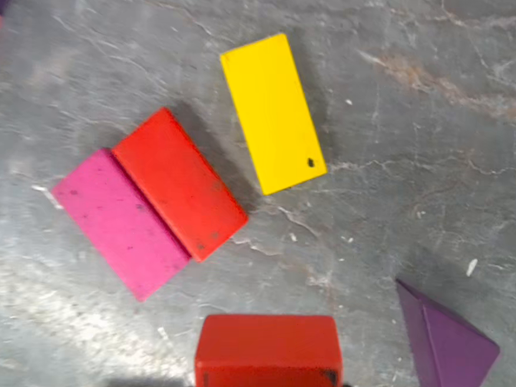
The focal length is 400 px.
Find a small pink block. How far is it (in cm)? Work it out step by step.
Position in the image: (98, 193)
Edges: (77, 167), (167, 280)
Apparent size = sqrt((167 - 77)^2 + (280 - 167)^2) = 144 px
Real size ≈ 6.0 cm
Depth = focal length * real size / apparent size = 400 * 6.0 / 144 = 16.7 cm
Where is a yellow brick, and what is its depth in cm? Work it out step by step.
Position in the image: (259, 68)
Edges: (241, 124), (307, 103)
Apparent size = sqrt((307 - 241)^2 + (124 - 103)^2) = 69 px
Real size ≈ 3.0 cm
Depth = focal length * real size / apparent size = 400 * 3.0 / 69 = 17.4 cm
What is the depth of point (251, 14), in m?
0.184
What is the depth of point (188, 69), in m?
0.184
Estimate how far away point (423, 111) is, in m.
0.191
